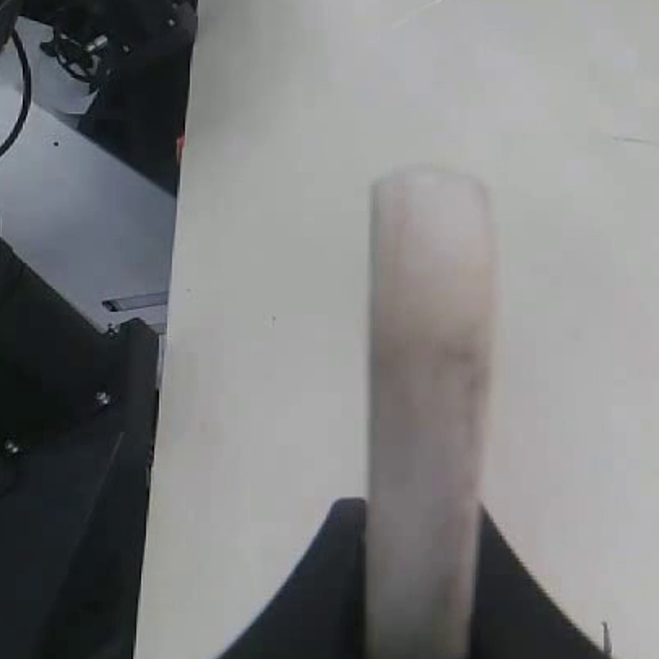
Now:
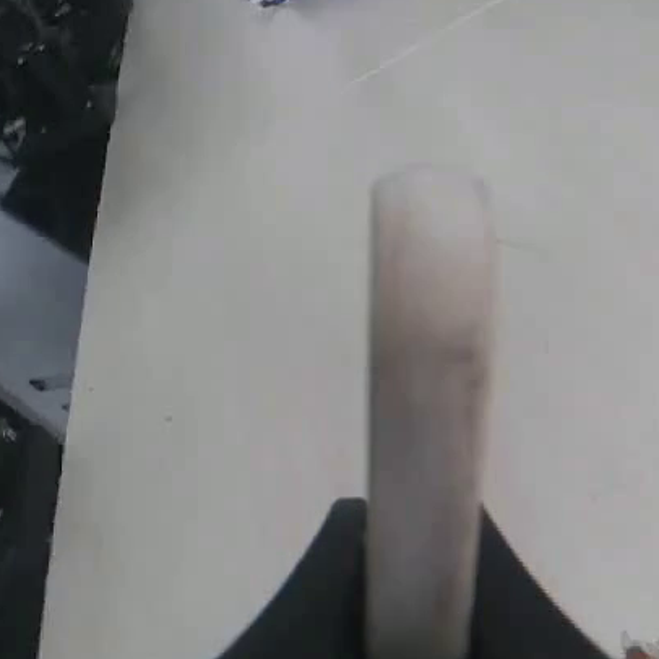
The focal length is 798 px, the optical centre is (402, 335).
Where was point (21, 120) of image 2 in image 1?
[103, 39]
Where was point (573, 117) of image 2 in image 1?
out of view
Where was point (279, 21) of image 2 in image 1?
out of view
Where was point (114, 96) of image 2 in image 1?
[194, 16]
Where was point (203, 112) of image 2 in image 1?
[295, 29]
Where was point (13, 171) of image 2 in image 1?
[92, 92]
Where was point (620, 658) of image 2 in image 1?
out of view
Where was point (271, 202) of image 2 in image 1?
[374, 113]
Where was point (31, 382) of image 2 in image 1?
[103, 302]
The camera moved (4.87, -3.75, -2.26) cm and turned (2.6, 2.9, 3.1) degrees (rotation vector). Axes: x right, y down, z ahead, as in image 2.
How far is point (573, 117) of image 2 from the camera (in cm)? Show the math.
In image 1: out of view, so can't triangulate
Depth by eye ≈ 58.5 cm
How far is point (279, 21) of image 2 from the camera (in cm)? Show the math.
In image 1: out of view, so can't triangulate
Depth by eye ≈ 106.7 cm
